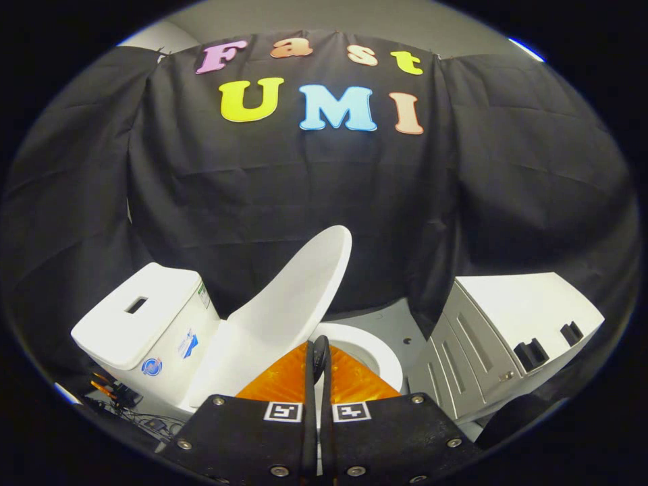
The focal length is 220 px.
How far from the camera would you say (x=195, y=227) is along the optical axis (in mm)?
1015

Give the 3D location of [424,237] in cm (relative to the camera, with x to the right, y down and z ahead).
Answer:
(59.9, -4.4, 122.2)

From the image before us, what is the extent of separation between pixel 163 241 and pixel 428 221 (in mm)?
1507

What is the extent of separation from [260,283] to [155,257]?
66.2 cm

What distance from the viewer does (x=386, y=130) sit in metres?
0.998

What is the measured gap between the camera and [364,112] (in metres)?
0.957

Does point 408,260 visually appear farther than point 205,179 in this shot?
Yes

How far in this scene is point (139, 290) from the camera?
370mm

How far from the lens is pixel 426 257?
1.249 m

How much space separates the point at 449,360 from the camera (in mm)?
443

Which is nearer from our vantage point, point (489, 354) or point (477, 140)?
point (489, 354)

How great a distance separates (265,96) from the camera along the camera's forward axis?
2.870 ft

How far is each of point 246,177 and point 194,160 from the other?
308 mm

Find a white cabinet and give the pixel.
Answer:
[511,331]

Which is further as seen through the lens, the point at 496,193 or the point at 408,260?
the point at 408,260

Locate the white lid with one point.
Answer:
(289, 304)

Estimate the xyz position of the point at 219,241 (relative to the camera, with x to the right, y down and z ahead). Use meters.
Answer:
(-0.541, -0.014, 1.062)

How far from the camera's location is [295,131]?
954mm

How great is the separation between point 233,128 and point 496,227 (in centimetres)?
136.7
